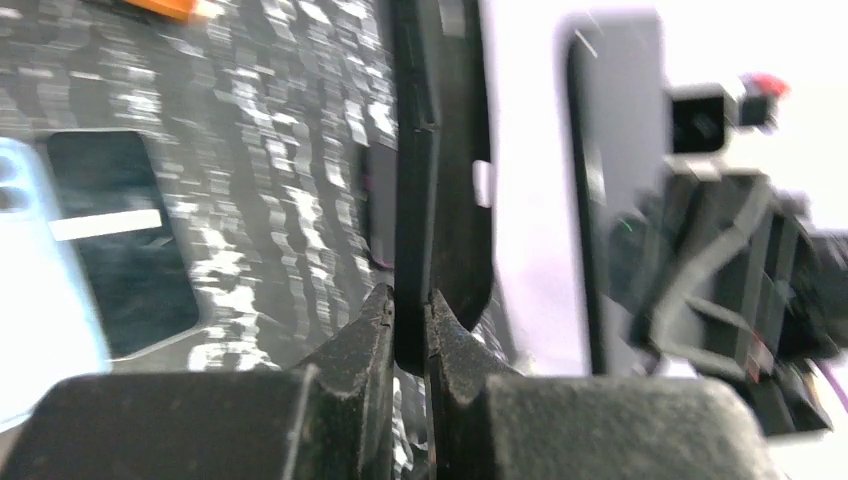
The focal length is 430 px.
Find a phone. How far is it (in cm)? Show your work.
Pixel: (116, 225)
Edges: (81, 130), (150, 347)
Size in the image = √((150 - 81)² + (347 - 130)²) = 228 px
Physical size ≈ 14.4 cm
Distance = focal length × physical size / size in the image = 430 × 14.4 / 228 = 27.2 cm
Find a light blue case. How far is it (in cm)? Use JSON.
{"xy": [54, 349], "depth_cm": 24.2}
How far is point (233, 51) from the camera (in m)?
0.379
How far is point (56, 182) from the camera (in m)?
0.255
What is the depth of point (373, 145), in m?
0.515
